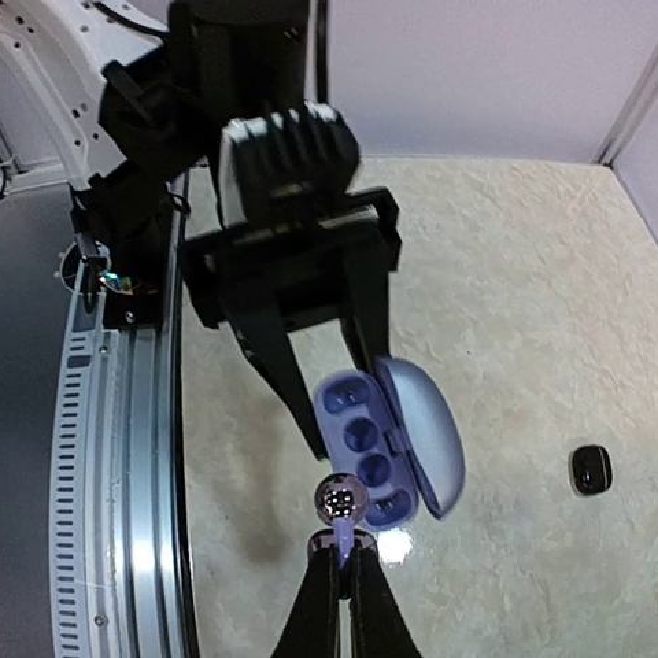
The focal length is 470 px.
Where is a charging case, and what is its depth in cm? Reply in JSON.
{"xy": [388, 431], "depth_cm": 17.0}
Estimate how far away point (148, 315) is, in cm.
47.5
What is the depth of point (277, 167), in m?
0.120
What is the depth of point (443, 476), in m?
0.148
